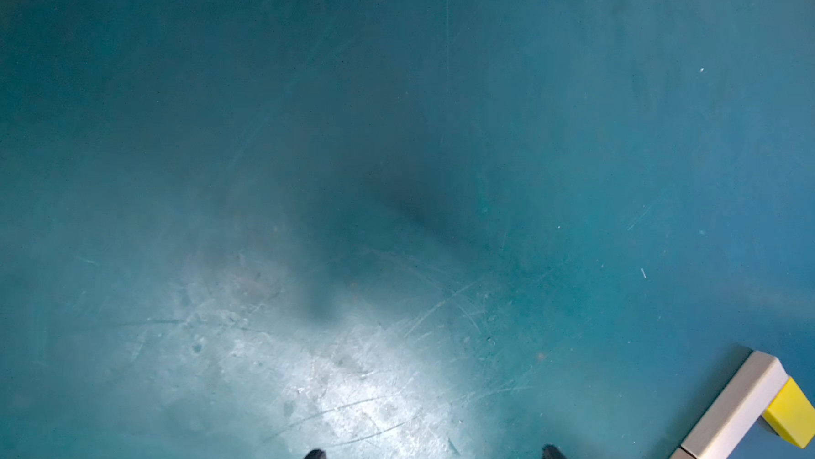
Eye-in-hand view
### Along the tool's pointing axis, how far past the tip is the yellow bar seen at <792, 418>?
100 millimetres

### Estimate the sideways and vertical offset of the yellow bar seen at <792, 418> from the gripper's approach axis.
283 millimetres right, 126 millimetres down

